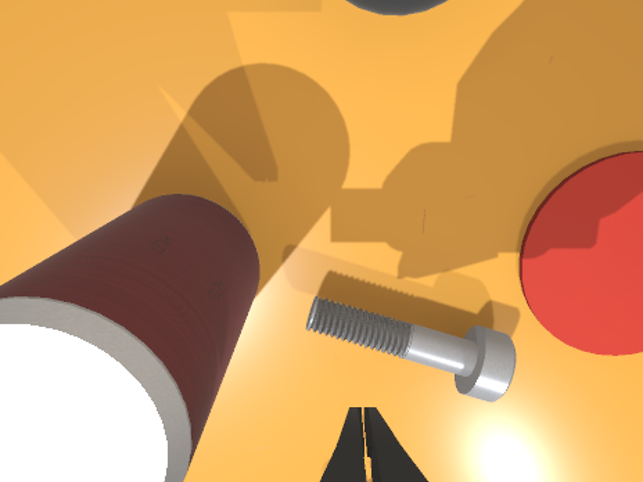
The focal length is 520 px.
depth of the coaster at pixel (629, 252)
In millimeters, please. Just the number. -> 221
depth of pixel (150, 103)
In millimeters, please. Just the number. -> 212
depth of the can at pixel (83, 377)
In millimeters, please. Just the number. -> 109
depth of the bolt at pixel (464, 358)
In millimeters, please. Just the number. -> 216
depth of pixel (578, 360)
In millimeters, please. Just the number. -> 240
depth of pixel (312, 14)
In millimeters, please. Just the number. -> 201
